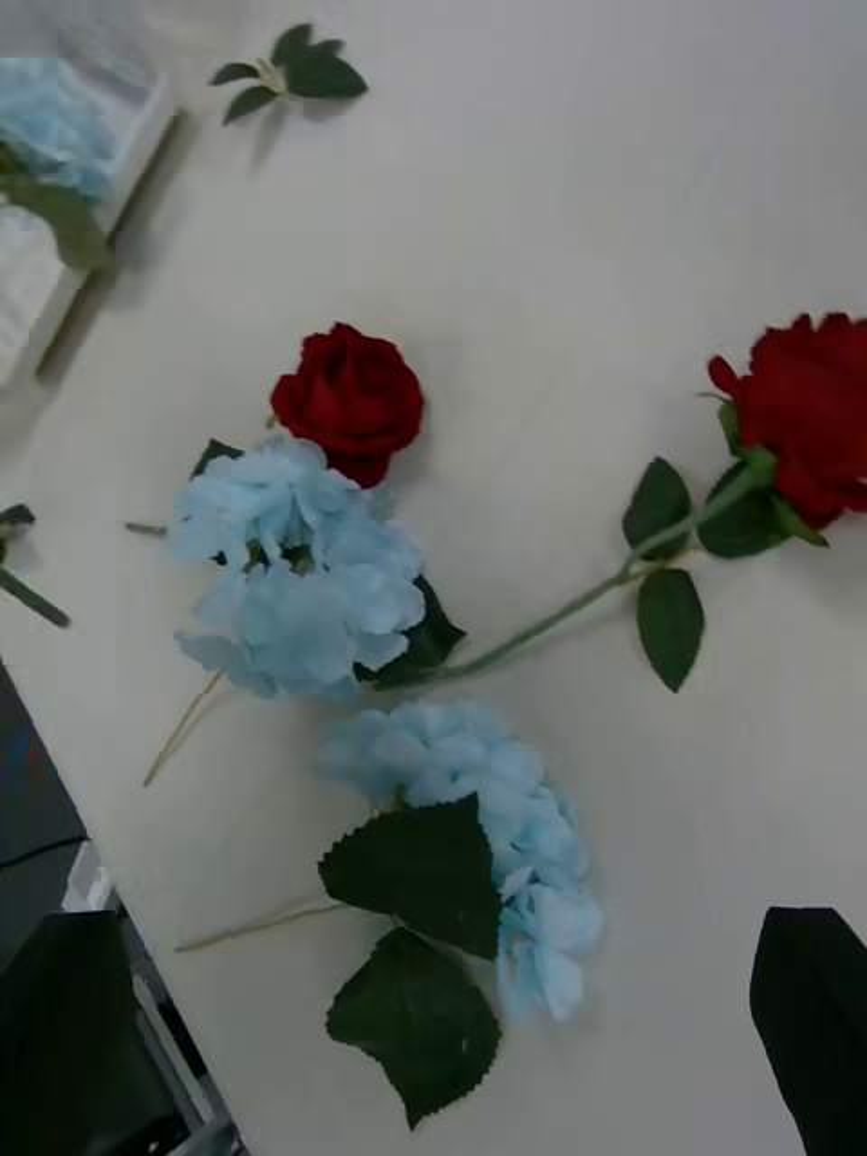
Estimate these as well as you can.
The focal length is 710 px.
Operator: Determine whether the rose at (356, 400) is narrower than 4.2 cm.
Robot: no
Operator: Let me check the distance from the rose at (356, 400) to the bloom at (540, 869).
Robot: 27.2 cm
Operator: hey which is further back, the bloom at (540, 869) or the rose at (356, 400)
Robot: the rose
